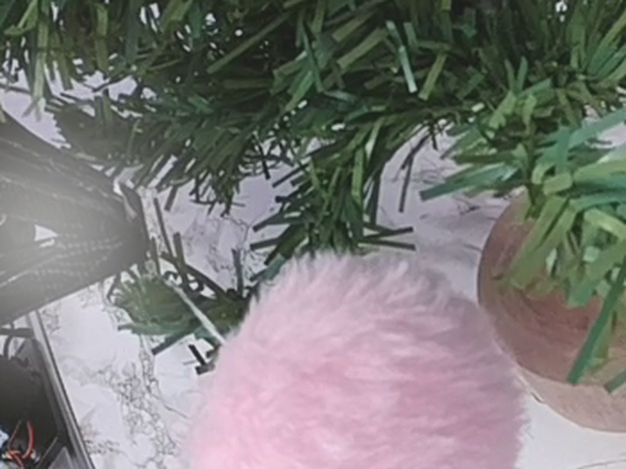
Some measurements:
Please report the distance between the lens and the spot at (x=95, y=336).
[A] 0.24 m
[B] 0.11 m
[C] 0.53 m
[C] 0.53 m
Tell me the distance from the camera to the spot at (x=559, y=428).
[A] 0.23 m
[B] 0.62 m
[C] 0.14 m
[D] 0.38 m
[A] 0.23 m
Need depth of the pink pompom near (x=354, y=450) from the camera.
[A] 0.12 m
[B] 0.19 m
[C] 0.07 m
[C] 0.07 m
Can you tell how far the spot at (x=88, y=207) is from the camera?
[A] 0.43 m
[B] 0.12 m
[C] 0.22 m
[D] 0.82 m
[B] 0.12 m
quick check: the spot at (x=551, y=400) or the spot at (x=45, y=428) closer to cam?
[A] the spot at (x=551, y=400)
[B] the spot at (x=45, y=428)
[A] the spot at (x=551, y=400)
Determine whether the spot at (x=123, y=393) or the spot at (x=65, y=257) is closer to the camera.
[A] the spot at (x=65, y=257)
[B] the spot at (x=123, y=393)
[A] the spot at (x=65, y=257)
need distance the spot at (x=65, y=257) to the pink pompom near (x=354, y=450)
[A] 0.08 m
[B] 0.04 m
[A] 0.08 m
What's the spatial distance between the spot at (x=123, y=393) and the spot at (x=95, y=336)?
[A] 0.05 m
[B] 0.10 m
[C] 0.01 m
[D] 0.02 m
[B] 0.10 m
